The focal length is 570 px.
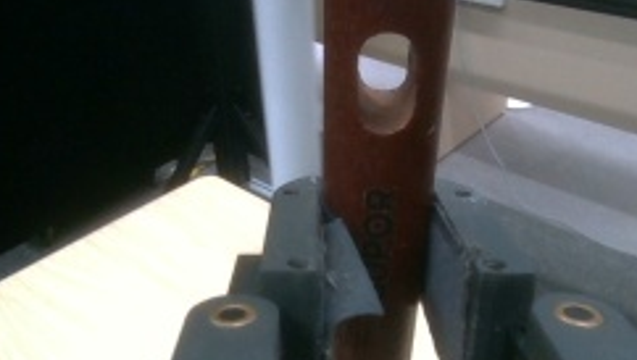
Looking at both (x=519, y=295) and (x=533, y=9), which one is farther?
(x=533, y=9)

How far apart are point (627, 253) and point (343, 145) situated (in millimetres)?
1639

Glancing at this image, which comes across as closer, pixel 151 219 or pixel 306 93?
pixel 306 93

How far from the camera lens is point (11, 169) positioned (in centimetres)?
133.9

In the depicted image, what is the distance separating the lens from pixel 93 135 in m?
1.461

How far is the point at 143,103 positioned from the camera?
153.5 cm

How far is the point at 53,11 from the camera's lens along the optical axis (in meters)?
1.243

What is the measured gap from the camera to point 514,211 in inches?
65.47

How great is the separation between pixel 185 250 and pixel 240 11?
99.5 cm

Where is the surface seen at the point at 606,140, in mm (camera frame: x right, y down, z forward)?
(999, -137, 1976)

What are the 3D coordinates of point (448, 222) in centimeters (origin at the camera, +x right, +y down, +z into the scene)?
(2.0, 0.7, 8.8)

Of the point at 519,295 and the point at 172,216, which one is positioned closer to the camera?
the point at 519,295

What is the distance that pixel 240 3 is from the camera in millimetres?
1484

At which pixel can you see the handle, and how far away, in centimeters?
[385, 14], 8.2 centimeters

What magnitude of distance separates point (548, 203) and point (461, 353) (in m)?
1.742

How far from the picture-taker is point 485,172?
183.6cm

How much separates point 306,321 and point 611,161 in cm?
202.9

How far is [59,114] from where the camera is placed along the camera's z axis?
53.59 inches
